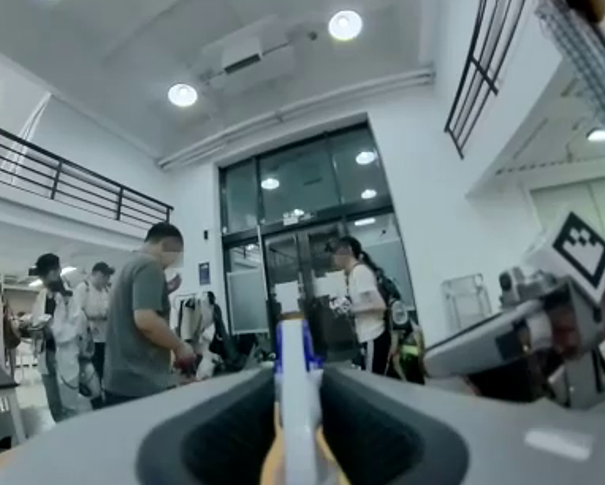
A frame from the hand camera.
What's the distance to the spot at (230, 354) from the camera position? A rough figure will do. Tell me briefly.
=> Looking through the camera, the spot at (230, 354) is about 3.5m away.
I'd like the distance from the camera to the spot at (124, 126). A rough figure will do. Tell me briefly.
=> From the viewpoint of this photo, the spot at (124, 126) is 3.6m away.
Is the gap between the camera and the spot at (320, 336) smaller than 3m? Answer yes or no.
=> no
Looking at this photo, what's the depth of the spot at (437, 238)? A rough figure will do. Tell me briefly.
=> The spot at (437, 238) is at a depth of 3.4m.
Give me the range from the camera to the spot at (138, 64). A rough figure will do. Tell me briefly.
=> The spot at (138, 64) lies at roughly 2.8m from the camera.
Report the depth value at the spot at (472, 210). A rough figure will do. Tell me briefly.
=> The distance between the lens and the spot at (472, 210) is 3.3m.
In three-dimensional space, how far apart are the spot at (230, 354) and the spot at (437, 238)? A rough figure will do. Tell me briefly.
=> From the spot at (230, 354) to the spot at (437, 238) it is 3.7m.
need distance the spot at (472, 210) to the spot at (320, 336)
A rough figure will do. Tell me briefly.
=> The distance of the spot at (472, 210) from the spot at (320, 336) is about 3.1m.
